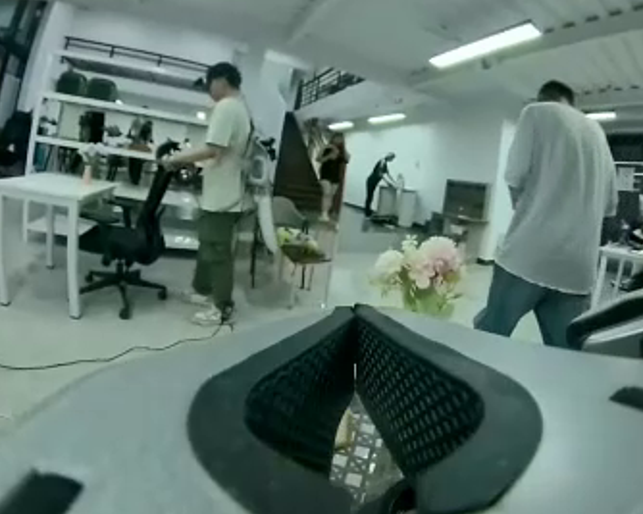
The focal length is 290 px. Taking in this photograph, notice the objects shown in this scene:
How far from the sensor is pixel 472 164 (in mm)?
4127

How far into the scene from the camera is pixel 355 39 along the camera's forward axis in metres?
2.890

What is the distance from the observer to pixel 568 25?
1.622 metres

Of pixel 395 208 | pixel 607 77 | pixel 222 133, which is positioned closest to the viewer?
pixel 222 133

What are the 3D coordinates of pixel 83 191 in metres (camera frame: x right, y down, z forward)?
(-1.465, -0.303, 1.516)

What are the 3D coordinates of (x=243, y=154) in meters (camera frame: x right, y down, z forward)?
(-0.472, -0.584, 1.628)

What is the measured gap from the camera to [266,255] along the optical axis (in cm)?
334.2

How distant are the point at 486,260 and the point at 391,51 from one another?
3478 mm

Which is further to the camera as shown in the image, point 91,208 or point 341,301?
point 341,301

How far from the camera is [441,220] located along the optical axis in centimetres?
447.3

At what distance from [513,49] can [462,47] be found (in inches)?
35.29

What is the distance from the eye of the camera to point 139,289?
2.116 m

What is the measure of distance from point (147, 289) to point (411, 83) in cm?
410.1

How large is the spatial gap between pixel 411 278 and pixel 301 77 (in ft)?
20.528

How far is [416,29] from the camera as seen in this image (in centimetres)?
240.9

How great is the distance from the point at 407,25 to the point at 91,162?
325.3 cm

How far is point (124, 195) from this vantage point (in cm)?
239.0

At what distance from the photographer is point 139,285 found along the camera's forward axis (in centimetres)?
202.0

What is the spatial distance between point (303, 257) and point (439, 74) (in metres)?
3.122

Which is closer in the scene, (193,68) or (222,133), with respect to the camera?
(222,133)

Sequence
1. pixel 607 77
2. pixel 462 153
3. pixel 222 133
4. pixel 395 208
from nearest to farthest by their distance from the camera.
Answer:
1. pixel 222 133
2. pixel 607 77
3. pixel 462 153
4. pixel 395 208

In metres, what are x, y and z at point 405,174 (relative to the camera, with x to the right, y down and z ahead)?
(1.598, -1.524, 5.230)

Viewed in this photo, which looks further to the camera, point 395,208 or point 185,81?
point 395,208
